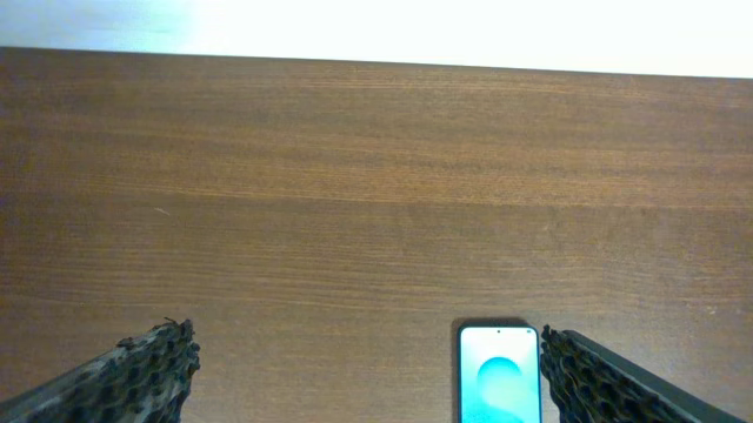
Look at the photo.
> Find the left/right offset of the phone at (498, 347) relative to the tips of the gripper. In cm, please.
11.3 cm to the right
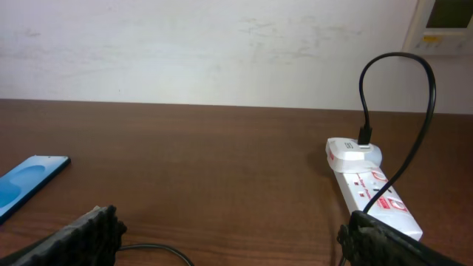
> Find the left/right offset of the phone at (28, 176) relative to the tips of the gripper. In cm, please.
32.1 cm to the left
